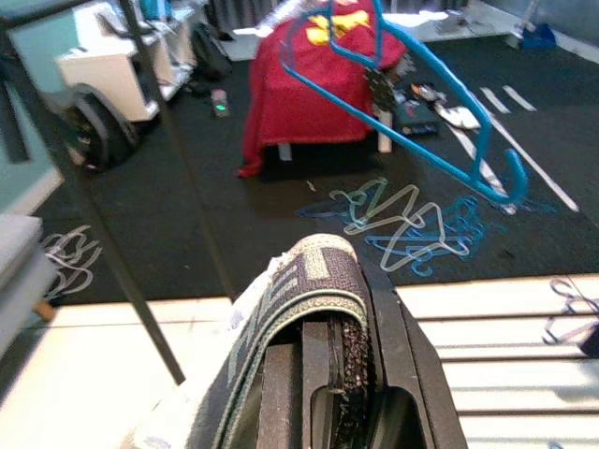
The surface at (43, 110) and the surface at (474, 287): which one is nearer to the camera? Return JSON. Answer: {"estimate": "surface at (43, 110)"}
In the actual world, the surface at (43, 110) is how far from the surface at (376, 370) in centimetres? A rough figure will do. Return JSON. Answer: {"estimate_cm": 39}
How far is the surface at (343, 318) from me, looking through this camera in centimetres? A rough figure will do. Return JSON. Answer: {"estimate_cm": 8}
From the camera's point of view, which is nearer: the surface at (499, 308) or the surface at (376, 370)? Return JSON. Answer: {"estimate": "surface at (376, 370)"}
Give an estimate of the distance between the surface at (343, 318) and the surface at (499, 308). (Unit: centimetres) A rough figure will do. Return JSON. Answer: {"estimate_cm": 107}
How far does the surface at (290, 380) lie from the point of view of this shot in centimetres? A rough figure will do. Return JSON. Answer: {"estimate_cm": 7}
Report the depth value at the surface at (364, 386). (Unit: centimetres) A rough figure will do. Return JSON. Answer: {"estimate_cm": 7}
